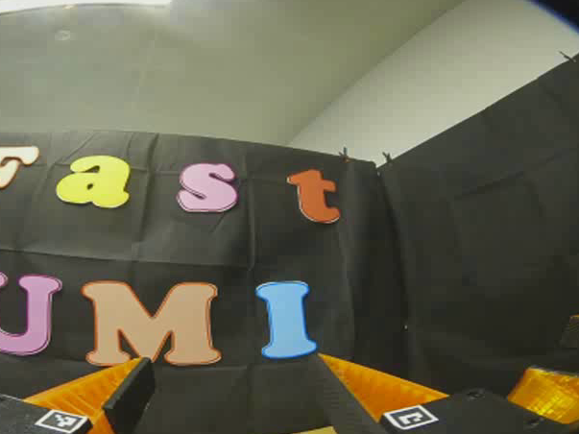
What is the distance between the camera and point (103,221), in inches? About 29.4 in
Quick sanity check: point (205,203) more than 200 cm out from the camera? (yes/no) No
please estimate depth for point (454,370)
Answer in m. About 0.678 m
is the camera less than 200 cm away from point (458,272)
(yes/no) Yes
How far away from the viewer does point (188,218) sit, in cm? About 85.9 cm
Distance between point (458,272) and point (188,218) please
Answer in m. About 0.839 m
